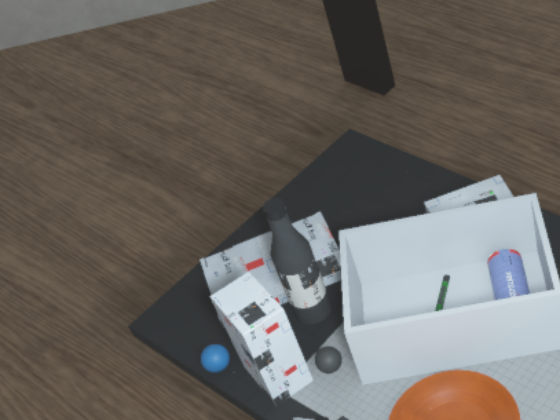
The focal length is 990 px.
(1) How far is the point at (361, 369) away from the point at (421, 296)?
[A] 0.5 metres
[B] 0.2 metres
[C] 0.3 metres
Solution: [B] 0.2 metres
(2) I want to know how far the point at (446, 361) is from the camera.
[A] 1.4 metres
[B] 2.1 metres
[C] 0.9 metres
Solution: [A] 1.4 metres
(3) Camera distance of the point at (361, 369)?
[A] 0.8 metres
[B] 1.4 metres
[C] 4.2 metres
[D] 2.4 metres
Solution: [B] 1.4 metres
(4) Work out how far the point at (303, 300) is from the camera's viewpoint.
[A] 1.5 metres
[B] 2.9 metres
[C] 5.8 metres
[D] 11.4 metres
Solution: [A] 1.5 metres
